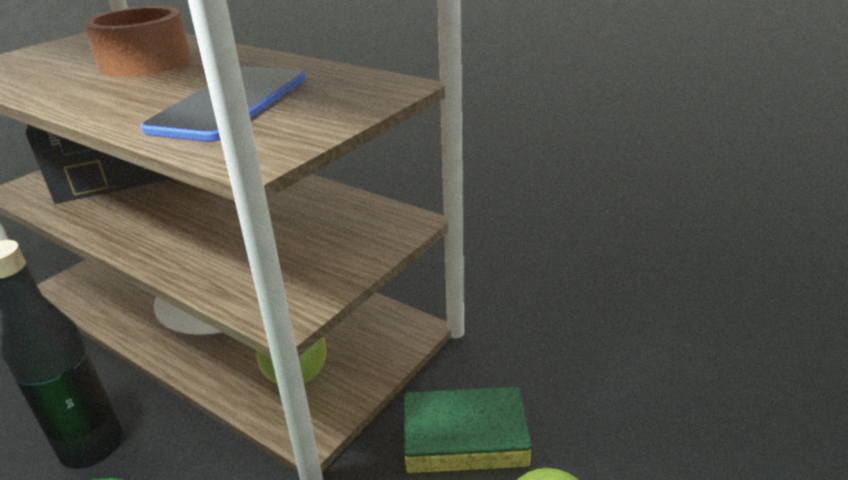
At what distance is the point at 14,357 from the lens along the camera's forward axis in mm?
530

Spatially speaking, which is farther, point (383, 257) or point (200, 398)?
point (200, 398)

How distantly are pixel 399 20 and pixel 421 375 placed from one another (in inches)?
61.73

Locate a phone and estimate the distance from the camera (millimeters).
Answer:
(200, 112), 524 millimeters

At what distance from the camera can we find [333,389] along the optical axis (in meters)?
0.66

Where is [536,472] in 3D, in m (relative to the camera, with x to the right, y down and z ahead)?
(0.090, 0.185, 0.505)

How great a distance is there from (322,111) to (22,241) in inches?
27.00

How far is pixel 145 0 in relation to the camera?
7.998ft

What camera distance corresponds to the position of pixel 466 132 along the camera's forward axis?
1.24 m

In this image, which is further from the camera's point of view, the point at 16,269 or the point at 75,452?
the point at 75,452

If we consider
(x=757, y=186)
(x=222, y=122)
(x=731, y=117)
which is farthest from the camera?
(x=731, y=117)

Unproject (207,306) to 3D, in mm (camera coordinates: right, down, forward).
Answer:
(-189, 58, 554)

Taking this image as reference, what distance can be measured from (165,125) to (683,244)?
688mm

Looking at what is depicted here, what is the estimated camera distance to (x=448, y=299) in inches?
28.03

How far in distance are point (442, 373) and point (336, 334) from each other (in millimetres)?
135

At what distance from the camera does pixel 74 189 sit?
0.73m

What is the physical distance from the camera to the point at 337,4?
223.9cm

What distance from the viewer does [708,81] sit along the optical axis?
4.672 feet
